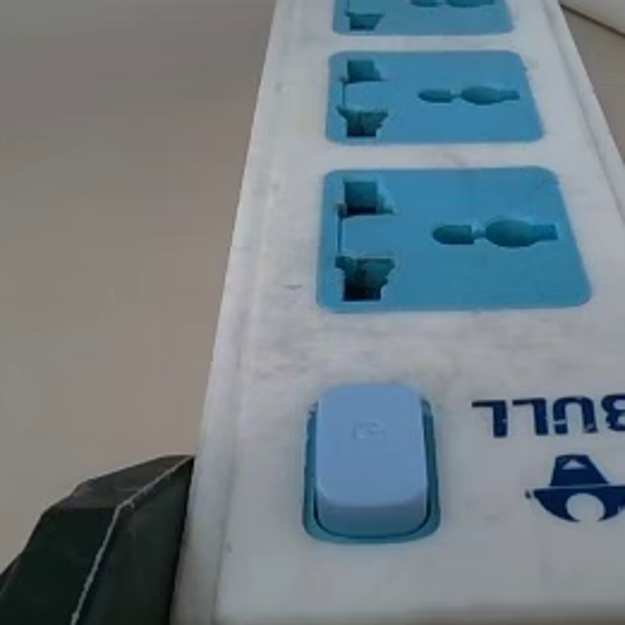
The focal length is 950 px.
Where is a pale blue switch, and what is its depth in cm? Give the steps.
Pixel: (369, 477)
Edges: (312, 460), (427, 460)
Size in the image = 427 - 312 = 115 px
Physical size ~ 1.0 cm
Distance from the camera = focal length * physical size / size in the image = 950 * 1.0 / 115 = 8.3 cm
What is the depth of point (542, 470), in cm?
8.7
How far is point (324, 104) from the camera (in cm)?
14.3
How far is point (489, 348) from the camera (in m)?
0.10
